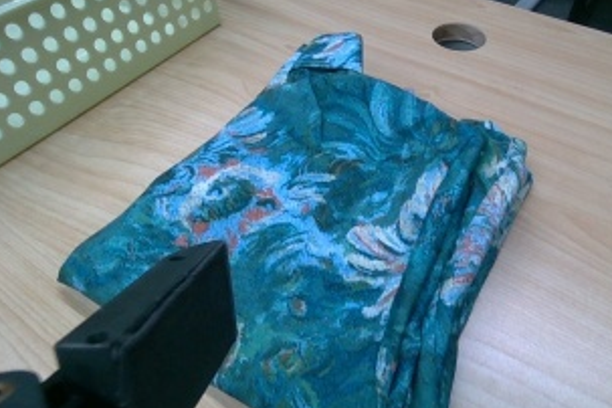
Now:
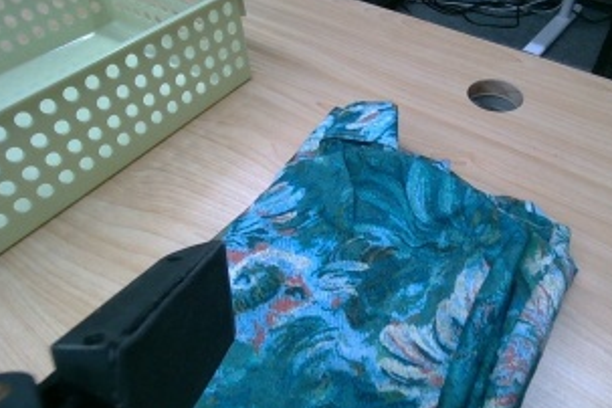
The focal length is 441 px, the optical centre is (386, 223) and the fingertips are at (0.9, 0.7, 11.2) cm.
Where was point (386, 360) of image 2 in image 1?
[353, 255]
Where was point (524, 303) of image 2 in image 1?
[480, 200]
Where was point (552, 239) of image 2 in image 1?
[509, 151]
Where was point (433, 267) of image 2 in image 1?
[396, 177]
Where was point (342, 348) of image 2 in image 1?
[311, 248]
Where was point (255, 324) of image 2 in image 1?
[228, 231]
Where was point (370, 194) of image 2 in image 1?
[337, 117]
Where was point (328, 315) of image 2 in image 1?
[298, 221]
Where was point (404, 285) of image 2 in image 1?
[370, 193]
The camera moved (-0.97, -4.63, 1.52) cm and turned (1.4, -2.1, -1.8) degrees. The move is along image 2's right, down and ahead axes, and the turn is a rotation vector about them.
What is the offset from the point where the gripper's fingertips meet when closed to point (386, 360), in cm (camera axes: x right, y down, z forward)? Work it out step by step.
Same point in image 1: (353, 255)
Lens distortion: small
Without the rotation = (353, 255) rotated by (-1.4, 2.1, 1.8) degrees = (368, 265)
Shift in y = 265 - 360 = -95 px
Pixels from centre = 265 - 223 = 42 px
Depth = (focal length * move down - pixels from centre * move ahead) / shift = (441 * (-4.63) - 42 * 1.52) / (-95) = (-2041.83 - 63.84) / (-95) = -2105.67 / (-95) = 22.2 cm
Right of the camera = (x - centre x) * depth / focal length = (386 - 386) * 22.2 / 441 = 0.0 cm
Down from the camera = (y - centre y) * depth / focal length = (360 - 223) * 22.2 / 441 = 6.9 cm
From the fingertips = (right, down, depth) - fingertips = (0.0, 6.9, 22.2) - (0.9, 0.7, 11.2) = (-0.9, 6.2, 11.0) cm
Would the fingertips close on that exact spot? no
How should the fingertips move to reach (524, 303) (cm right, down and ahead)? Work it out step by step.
Same point in image 1: (480, 200)
Lens distortion: small
Without the rotation = (480, 200) rotated by (-1.4, 2.1, 1.8) degrees = (497, 214)
Shift in y = 214 - 303 = -89 px
Pixels from centre = 214 - 223 = -9 px
Depth = (focal length * move down - pixels from centre * move ahead) / shift = (441 * (-4.63) - (-9) * 1.52) / (-89) = (-2041.83 - (-13.68)) / (-89) = -2028.15 / (-89) = 22.8 cm
Right of the camera = (x - centre x) * depth / focal length = (524 - 386) * 22.8 / 441 = 7.1 cm
Down from the camera = (y - centre y) * depth / focal length = (303 - 223) * 22.8 / 441 = 4.1 cm
From the fingertips = (right, down, depth) - fingertips = (7.1, 4.1, 22.8) - (0.9, 0.7, 11.2) = (6.2, 3.4, 11.6) cm
Would the fingertips close on that exact spot? no
